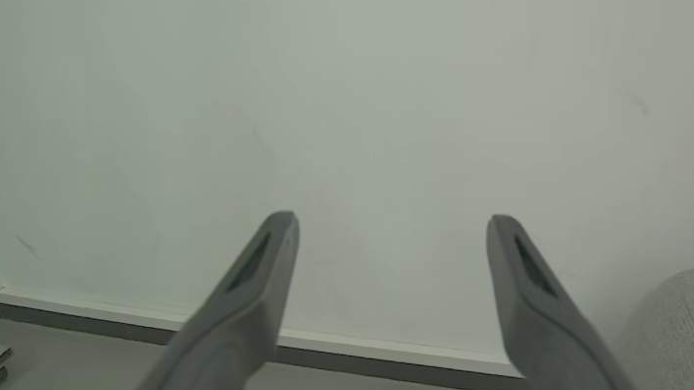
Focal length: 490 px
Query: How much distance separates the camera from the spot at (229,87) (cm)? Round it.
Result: about 56 cm
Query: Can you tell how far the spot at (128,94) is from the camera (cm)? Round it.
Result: about 61 cm
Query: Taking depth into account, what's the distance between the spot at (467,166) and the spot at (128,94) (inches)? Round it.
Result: about 16 in
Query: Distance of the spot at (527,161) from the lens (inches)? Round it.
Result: about 20 in
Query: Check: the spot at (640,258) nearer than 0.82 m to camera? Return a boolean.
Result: true
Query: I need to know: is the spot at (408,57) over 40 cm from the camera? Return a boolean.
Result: true
